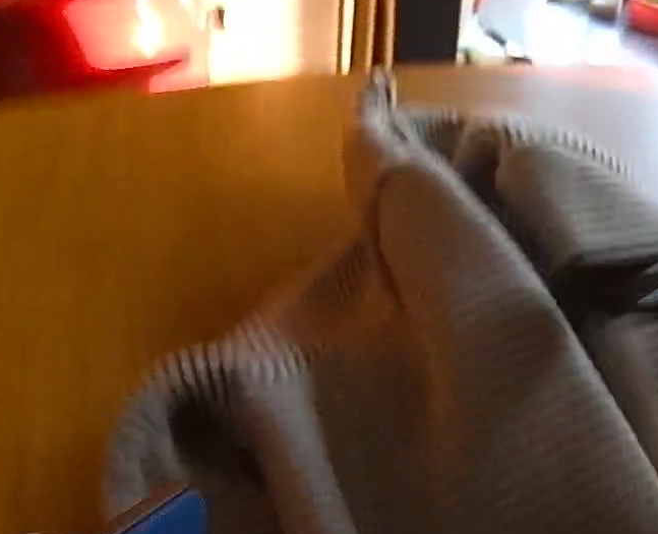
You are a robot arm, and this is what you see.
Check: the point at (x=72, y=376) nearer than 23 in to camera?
Yes
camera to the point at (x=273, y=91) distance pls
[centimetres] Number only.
49
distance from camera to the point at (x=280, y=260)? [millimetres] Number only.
328
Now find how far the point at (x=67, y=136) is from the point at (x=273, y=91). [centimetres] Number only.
14
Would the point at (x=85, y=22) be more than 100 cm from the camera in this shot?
No
